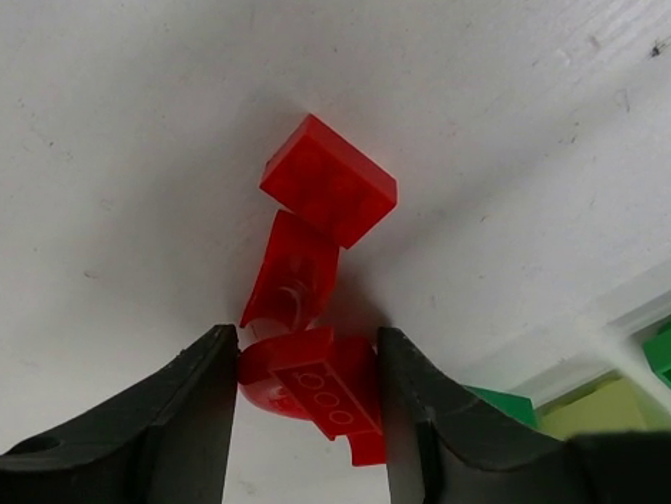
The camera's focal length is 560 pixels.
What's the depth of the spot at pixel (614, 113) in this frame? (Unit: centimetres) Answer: 10.8 cm
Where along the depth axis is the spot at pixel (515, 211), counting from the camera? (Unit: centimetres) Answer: 12.3 cm
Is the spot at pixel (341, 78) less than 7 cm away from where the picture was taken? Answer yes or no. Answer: No
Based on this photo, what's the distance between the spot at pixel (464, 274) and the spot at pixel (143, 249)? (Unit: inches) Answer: 3.1 in
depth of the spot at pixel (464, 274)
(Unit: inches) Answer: 5.3 in
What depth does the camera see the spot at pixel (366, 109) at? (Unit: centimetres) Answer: 11.2 cm
